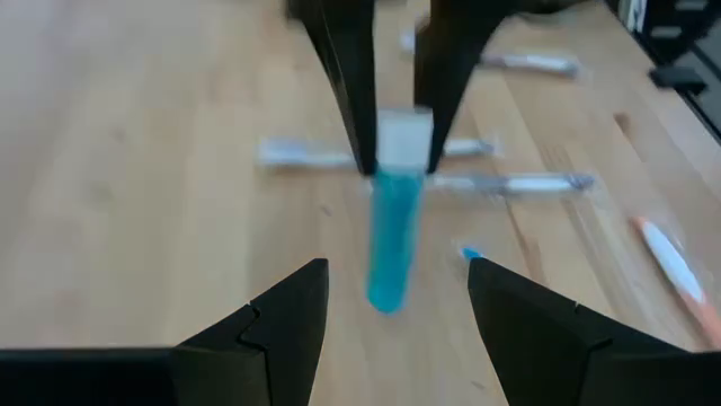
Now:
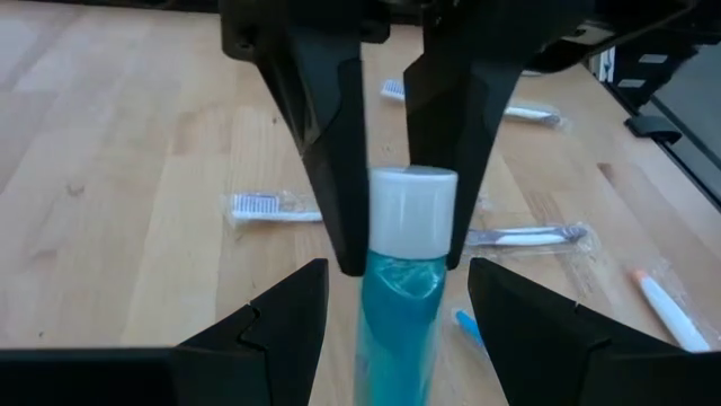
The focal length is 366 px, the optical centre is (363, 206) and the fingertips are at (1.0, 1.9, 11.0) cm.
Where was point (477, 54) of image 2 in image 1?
[467, 15]
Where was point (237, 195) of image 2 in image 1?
[266, 142]
